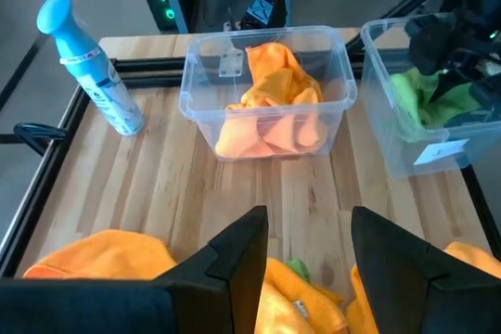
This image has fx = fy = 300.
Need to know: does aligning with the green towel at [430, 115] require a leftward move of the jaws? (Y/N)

N.

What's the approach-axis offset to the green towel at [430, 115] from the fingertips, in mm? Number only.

360

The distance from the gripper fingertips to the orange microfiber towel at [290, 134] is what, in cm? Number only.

38.9

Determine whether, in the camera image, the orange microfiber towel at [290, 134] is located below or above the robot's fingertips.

Above.

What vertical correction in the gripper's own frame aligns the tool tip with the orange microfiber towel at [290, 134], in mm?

down: 57

